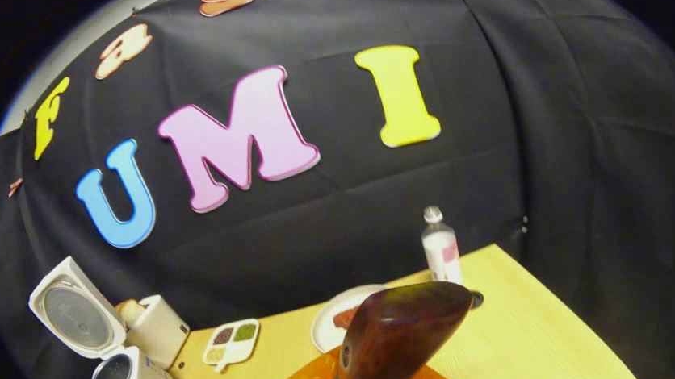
Find the distance between pixel (529, 286) and pixel (286, 47). (in mm) Tell me briefly.

Estimated: 791 millimetres.

Let me know the depth of pixel (164, 276). (in mm) Tell me briefly.

Roughly 606 millimetres from the viewpoint.

Do you think pixel (529, 286) or pixel (287, 271) is closer to the camera? Answer in a sentence.

That's pixel (529, 286).

Depth reading at pixel (286, 47) in mm? Tell me briefly.

About 554 millimetres from the camera.

Please tell me the depth of pixel (375, 65) as seen from the camera. (in mm) Tell me briefly.

581 millimetres or so.

Between pixel (375, 65) and pixel (164, 276), how far is it in mm? Tell me briefly.

Estimated: 872 millimetres.

